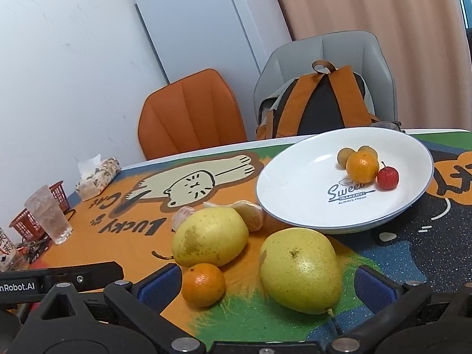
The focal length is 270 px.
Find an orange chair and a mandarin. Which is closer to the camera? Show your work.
Orange chair: at (189, 113), depth ≈ 113.3 cm
Mandarin: at (203, 285), depth ≈ 23.6 cm
Comparison: 23.6 < 113.3
Closer to the camera: mandarin
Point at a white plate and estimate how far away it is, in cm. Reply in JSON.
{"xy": [295, 193], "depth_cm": 33.4}
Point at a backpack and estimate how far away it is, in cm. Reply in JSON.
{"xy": [324, 102], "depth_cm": 68.4}
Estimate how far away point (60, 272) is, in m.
0.136
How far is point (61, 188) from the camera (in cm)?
65.7
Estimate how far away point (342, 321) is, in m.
0.194
